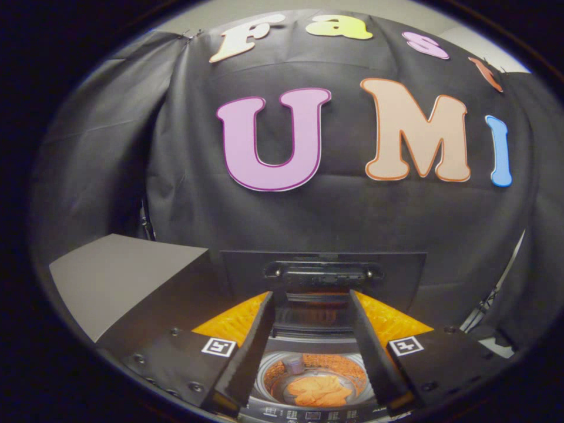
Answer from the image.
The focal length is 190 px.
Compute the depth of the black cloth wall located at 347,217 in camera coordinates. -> Roughly 44.4 cm
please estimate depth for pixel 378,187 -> Roughly 40.4 cm
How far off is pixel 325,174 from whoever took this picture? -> Roughly 43.0 cm
